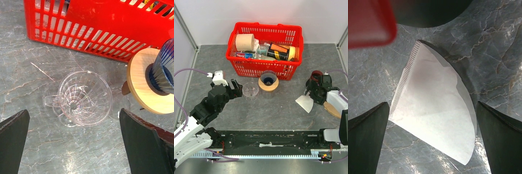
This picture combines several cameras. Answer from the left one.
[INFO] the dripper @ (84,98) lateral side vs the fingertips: right
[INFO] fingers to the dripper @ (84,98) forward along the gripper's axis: 14.3 centimetres
